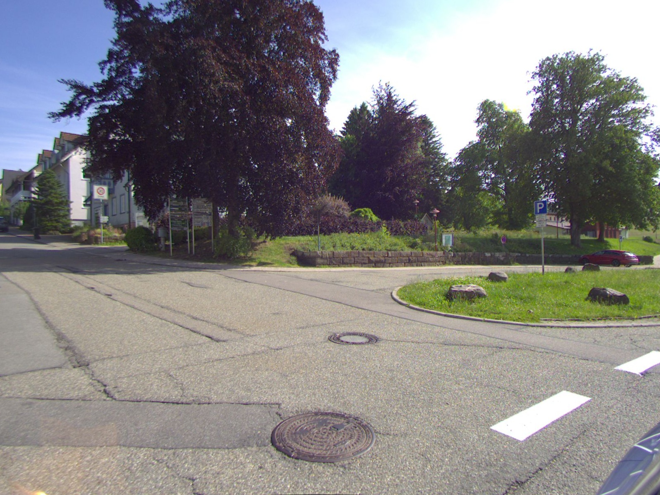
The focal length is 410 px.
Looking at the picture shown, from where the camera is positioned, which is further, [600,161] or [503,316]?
[600,161]

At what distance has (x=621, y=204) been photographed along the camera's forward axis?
139 ft

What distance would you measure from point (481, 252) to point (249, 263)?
766 inches

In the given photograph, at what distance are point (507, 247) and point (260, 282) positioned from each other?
30177 millimetres

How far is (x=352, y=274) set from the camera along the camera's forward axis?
54.1ft

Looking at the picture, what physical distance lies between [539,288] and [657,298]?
2.56m

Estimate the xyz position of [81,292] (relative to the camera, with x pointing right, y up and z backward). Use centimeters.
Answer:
(-598, -103, -966)

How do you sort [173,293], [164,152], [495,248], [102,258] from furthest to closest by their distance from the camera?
[495,248], [102,258], [164,152], [173,293]

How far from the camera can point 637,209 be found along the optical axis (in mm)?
40613

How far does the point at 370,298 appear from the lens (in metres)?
10.3

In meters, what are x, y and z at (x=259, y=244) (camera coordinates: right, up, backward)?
(-3.79, 0.16, -21.82)

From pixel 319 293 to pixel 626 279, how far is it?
1027cm

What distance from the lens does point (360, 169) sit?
67222 mm

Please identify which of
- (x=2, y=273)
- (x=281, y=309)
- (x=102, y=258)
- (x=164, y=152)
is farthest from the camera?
(x=102, y=258)

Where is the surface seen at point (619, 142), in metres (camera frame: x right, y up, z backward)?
(26.67, 9.37, -38.44)

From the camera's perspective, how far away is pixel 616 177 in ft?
129

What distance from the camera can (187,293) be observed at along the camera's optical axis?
10073mm

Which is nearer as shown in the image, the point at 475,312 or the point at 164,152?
the point at 475,312

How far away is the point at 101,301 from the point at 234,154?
12008 millimetres

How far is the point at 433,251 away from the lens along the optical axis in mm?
25841

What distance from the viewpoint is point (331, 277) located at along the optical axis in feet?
48.1

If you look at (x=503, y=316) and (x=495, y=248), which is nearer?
(x=503, y=316)

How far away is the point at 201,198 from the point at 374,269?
8.99 metres
